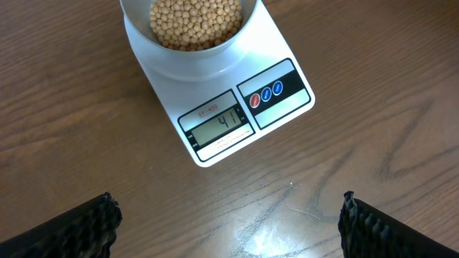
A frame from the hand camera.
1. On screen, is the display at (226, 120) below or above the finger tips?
In the image, the display at (226, 120) is above the finger tips.
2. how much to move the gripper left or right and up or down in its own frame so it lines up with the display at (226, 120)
Go 0.5 centimetres to the left and 3.1 centimetres down.
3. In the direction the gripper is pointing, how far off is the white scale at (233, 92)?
Close to 17.2 centimetres.
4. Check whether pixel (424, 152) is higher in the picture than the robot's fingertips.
Yes.
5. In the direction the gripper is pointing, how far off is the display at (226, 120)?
Close to 16.0 centimetres.
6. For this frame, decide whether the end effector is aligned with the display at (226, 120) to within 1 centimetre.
no
